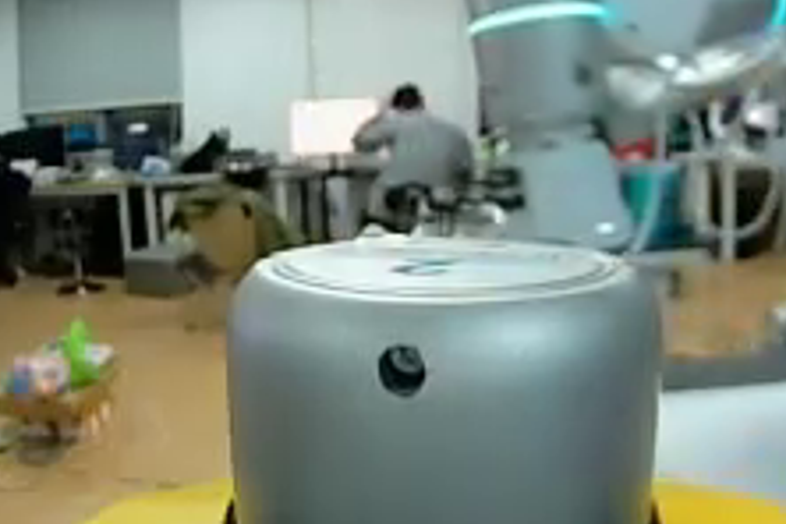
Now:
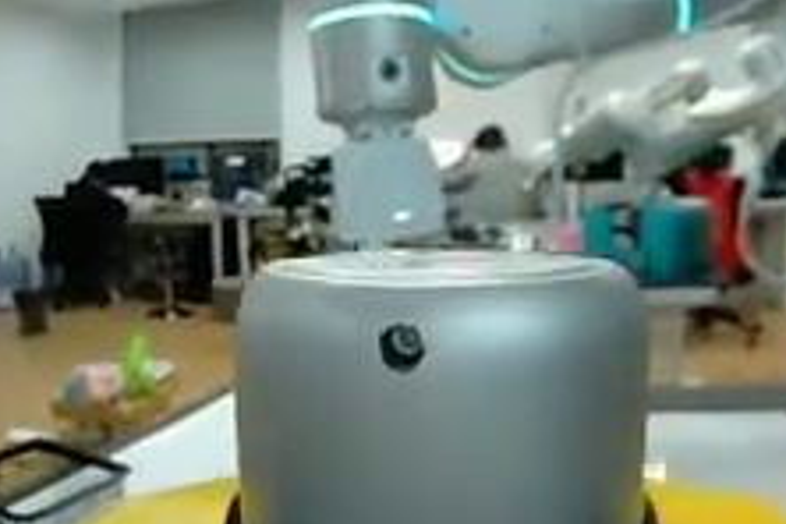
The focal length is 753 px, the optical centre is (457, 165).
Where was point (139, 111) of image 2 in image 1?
[35, 79]
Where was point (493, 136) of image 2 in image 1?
[410, 95]
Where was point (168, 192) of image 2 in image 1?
[69, 163]
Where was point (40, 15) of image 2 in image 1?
out of view
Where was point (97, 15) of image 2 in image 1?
out of view
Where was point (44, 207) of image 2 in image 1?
out of view
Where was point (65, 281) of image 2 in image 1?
out of view
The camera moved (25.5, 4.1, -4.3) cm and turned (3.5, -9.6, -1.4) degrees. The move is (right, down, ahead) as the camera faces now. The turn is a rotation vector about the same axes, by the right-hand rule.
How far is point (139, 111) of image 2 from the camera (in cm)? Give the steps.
In image 1: (35, 79)
Lens distortion: too large to triangulate
Estimated depth ≈ 578.7 cm
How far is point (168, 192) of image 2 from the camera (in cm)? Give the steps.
In image 1: (69, 163)
Lens distortion: too large to triangulate
Estimated depth ≈ 567.9 cm
